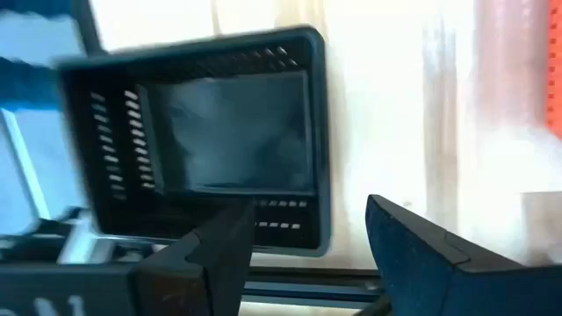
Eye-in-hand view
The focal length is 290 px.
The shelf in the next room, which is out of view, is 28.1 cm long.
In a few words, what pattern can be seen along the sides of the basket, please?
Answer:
Rows of small slots
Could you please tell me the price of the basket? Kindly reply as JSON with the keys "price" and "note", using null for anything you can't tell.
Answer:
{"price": null, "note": "The price can't be told from the photo."}
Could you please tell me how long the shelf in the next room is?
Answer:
The shelf in the next room is 28.1 cm long.
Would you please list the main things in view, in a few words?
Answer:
Black basket, dark gripper jaws, pale surface, orange-red item
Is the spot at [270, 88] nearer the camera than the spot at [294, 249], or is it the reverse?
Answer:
the spot at [294, 249]
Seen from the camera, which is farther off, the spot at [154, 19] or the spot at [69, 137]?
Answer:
the spot at [154, 19]
